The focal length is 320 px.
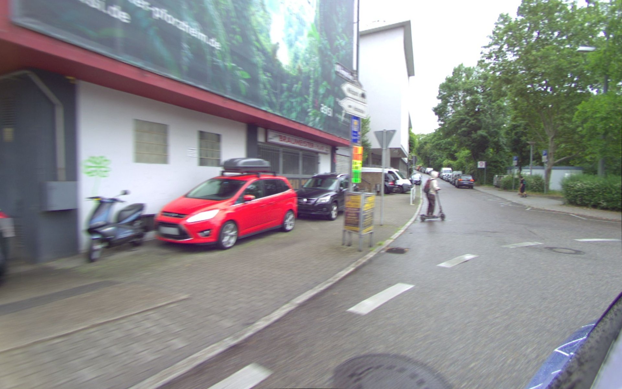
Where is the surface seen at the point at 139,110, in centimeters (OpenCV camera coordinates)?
(-391, -180, 751)

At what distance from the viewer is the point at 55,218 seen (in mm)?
5939

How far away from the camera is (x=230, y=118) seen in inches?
403

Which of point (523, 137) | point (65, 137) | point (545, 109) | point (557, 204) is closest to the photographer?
point (65, 137)

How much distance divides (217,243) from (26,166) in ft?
12.1

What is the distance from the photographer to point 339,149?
19.9 metres

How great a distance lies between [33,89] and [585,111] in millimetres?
23818

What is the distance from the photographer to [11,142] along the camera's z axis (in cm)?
605

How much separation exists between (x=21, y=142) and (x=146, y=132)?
90.8 inches

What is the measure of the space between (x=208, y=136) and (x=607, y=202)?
19766mm

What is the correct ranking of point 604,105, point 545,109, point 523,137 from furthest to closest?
point 523,137 > point 545,109 > point 604,105

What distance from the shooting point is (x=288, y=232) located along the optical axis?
376 inches

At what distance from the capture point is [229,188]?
919cm

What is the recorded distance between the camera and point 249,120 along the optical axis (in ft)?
35.1

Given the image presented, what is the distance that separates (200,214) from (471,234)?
7.64 metres

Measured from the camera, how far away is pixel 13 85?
19.4 feet

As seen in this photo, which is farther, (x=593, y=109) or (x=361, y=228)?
(x=593, y=109)

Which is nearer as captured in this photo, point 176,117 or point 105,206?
point 105,206

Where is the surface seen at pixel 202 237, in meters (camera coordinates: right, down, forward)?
(-2.16, 0.93, 6.67)

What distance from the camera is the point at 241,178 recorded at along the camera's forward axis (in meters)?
8.26

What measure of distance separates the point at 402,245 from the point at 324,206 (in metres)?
3.92

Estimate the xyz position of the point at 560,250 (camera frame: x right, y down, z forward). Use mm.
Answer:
(5809, 1316, 7351)

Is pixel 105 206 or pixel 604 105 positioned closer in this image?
pixel 105 206
